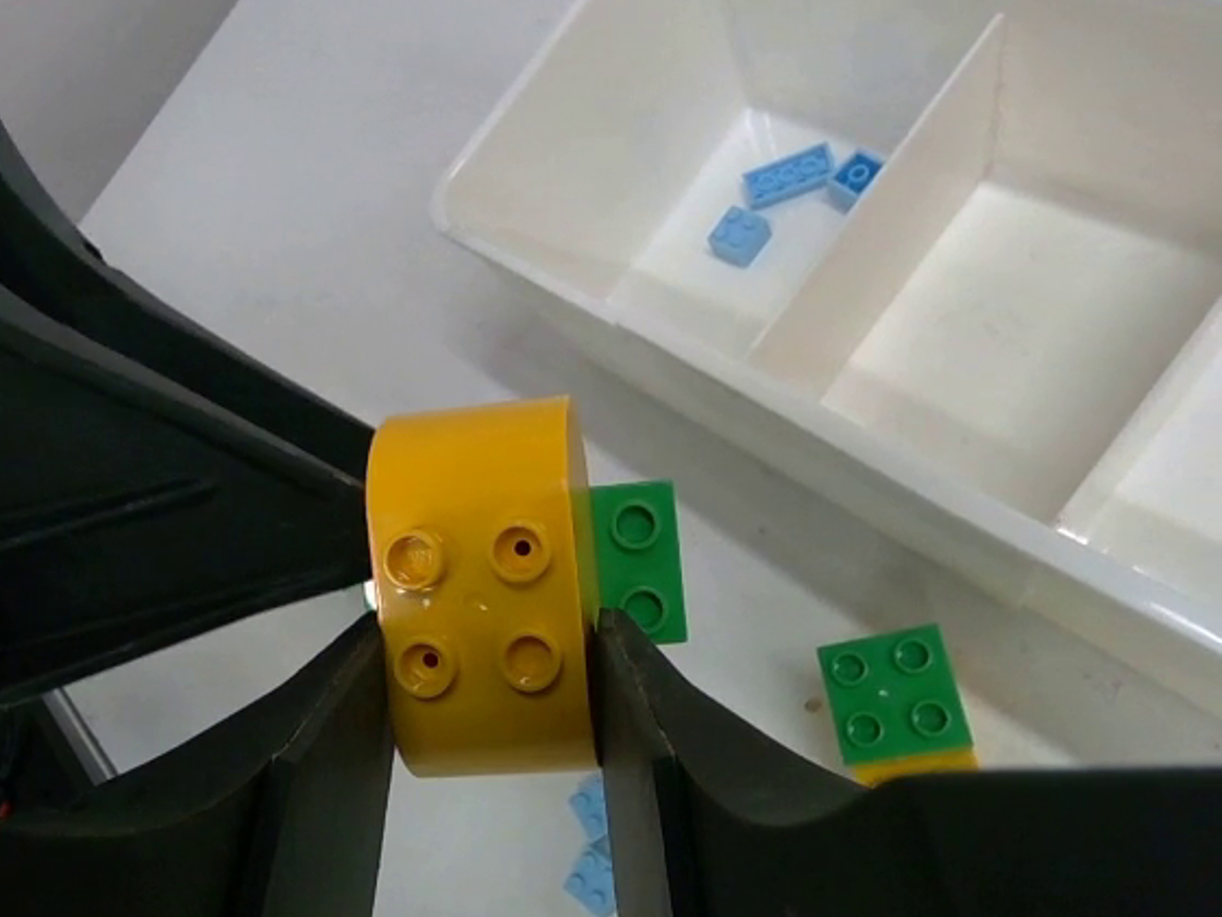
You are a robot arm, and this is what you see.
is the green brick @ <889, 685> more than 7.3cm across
no
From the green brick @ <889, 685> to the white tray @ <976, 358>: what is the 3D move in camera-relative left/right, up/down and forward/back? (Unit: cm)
right: 4.8cm; up: 9.3cm; forward: 4.9cm
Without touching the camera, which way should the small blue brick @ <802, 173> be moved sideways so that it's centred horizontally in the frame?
left
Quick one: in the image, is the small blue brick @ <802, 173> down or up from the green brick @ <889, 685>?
up
